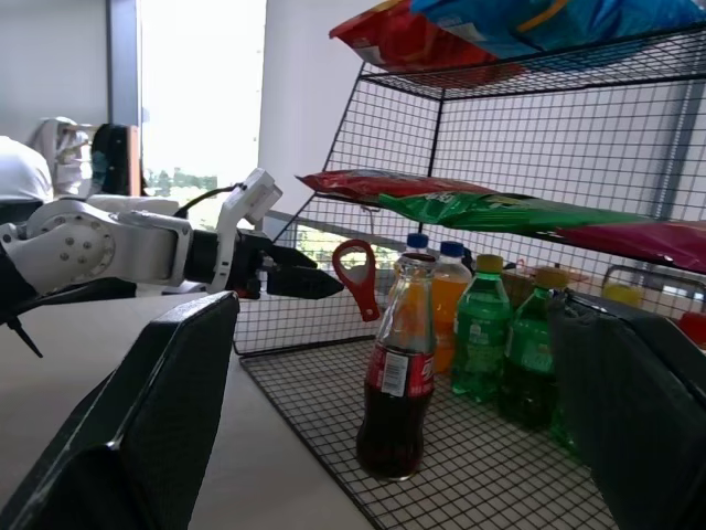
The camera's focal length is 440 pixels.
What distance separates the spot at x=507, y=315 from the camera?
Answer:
18.0 inches.
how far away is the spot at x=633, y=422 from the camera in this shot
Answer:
2.7 inches.
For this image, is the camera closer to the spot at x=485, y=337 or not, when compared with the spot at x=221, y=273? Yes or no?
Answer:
No.
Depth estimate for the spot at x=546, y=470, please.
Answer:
14.7 inches.
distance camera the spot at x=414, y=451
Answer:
14.0 inches.
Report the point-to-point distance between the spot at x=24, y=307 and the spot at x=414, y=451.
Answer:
12.5 inches.
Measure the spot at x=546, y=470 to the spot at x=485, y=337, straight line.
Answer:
5.4 inches.
